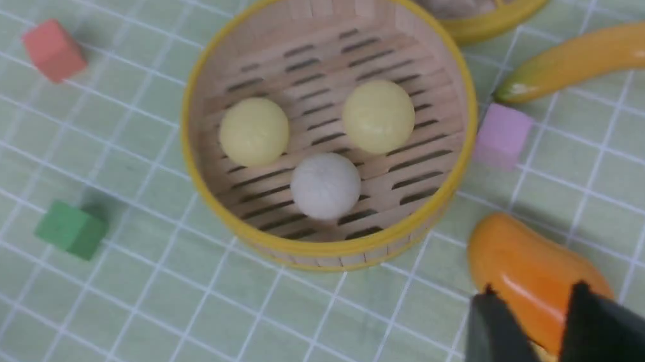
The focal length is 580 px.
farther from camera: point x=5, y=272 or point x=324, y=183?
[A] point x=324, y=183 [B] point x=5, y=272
B
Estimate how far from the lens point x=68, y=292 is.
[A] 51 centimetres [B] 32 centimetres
A
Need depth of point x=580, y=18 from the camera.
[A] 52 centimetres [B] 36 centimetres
A
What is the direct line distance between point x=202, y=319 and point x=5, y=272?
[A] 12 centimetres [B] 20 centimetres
B
